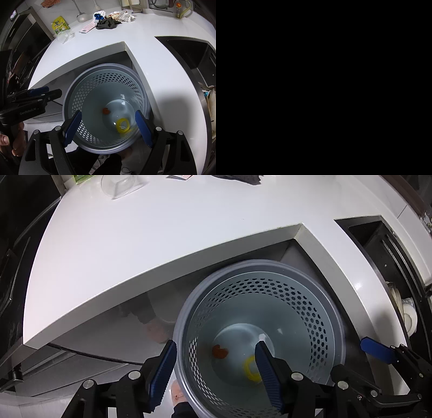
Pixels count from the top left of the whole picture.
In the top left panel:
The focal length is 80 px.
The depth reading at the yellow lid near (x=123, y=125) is 39.9 cm.
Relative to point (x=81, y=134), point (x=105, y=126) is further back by 18.1 cm.
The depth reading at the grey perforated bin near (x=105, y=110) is 45.4 cm.
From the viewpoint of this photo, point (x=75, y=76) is 31.0 cm away.
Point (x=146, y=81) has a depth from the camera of 13.0 cm.
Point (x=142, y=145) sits 64.2 cm from the camera.
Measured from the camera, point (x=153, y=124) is 8.0 cm away.
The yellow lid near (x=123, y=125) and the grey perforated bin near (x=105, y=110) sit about 13.0 cm from each other.
